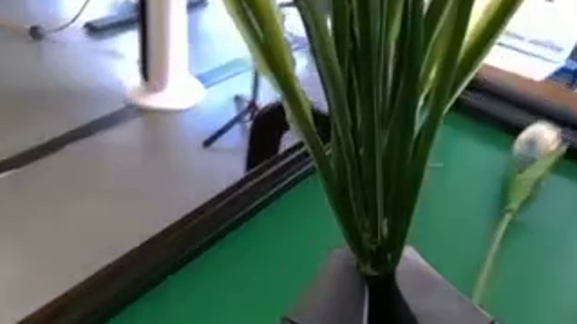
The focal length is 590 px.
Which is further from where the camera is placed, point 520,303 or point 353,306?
point 520,303

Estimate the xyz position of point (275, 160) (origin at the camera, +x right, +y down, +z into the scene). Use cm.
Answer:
(-0.9, -0.1, 43.9)

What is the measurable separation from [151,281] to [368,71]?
280 millimetres

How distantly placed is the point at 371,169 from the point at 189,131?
2.041 m

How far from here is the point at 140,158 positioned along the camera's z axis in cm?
192.3

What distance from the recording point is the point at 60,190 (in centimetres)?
174.5

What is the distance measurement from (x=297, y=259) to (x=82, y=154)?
1.673m

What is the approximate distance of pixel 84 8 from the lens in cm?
288.3

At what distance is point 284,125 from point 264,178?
0.209 ft

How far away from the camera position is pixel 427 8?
8.2 centimetres

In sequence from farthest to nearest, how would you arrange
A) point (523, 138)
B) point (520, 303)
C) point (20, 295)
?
point (20, 295) → point (523, 138) → point (520, 303)

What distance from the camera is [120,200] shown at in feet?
5.690

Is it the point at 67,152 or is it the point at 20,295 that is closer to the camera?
the point at 20,295

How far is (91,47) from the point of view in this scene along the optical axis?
2561 millimetres

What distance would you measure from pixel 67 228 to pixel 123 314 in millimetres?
1384

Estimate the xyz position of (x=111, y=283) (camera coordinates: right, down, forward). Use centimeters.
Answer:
(-9.7, 6.6, 32.3)

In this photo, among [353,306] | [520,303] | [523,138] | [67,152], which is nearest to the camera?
[353,306]

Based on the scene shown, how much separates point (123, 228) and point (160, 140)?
474 millimetres

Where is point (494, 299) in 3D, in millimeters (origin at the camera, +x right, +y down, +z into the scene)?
(130, 87, 361)

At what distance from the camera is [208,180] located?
1.873 meters

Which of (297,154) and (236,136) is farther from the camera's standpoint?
(236,136)

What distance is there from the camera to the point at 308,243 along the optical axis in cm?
38.6

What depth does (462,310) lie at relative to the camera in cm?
7.5
